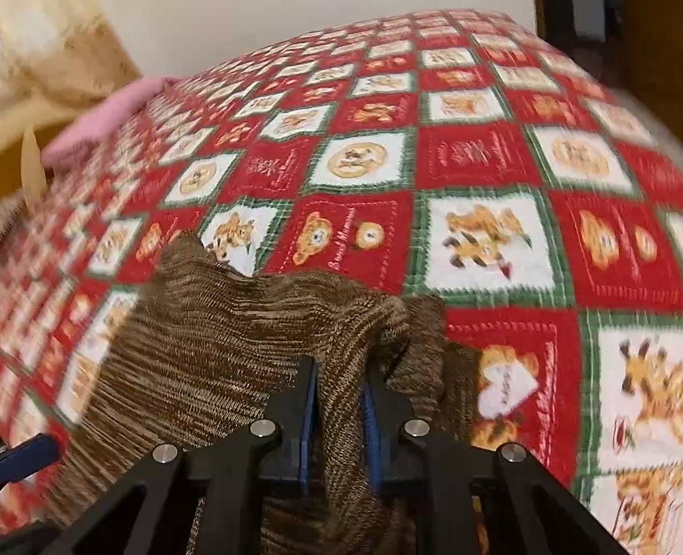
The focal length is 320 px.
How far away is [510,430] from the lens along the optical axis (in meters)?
0.11

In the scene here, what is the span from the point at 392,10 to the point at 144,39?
4.906 feet

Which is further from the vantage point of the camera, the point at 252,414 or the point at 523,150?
the point at 523,150

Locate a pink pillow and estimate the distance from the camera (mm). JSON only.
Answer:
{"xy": [108, 116], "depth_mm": 941}

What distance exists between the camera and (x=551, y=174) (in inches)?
7.55

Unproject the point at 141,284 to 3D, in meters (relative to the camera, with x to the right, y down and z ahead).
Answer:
(-0.178, 0.005, 0.247)

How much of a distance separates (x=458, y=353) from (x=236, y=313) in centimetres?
10.9

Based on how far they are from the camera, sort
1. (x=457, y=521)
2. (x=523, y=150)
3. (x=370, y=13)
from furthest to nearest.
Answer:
(x=370, y=13), (x=523, y=150), (x=457, y=521)

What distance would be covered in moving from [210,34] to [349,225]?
1959 millimetres

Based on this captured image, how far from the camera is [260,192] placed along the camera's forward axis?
273mm

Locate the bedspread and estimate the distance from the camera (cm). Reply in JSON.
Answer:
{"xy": [477, 159], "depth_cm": 22.2}

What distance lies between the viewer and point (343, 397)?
0.342ft

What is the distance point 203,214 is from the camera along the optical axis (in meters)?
0.28

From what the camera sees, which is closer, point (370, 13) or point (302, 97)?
point (302, 97)

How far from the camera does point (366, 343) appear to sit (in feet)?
0.39

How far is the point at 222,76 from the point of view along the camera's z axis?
782mm

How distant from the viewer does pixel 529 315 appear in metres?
0.14

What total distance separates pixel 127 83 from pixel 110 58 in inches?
8.92

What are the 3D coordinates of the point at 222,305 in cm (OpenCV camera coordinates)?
(-6.1, 1.4, 15.8)
